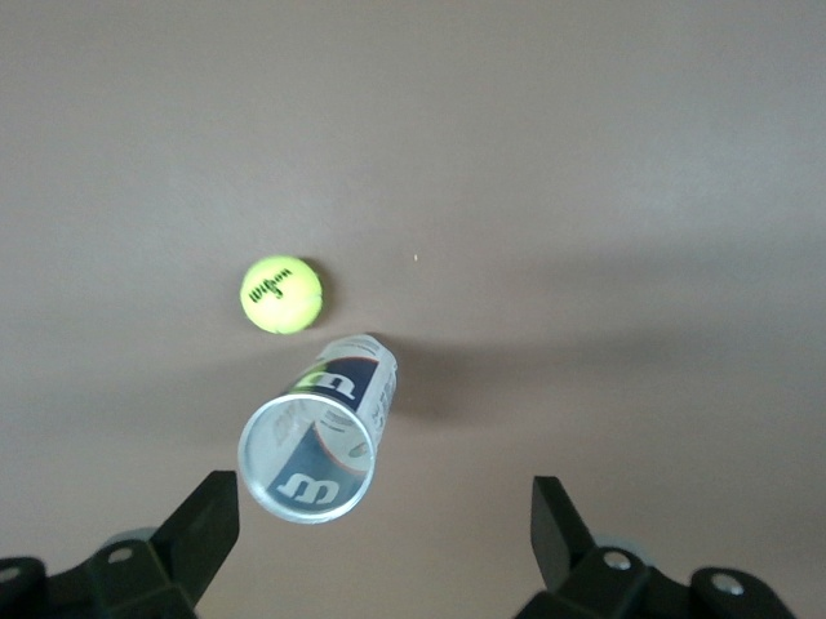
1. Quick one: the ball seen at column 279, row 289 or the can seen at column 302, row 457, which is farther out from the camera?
The ball
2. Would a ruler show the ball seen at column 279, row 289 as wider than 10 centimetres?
No
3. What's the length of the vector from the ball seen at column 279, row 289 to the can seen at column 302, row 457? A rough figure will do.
6 inches
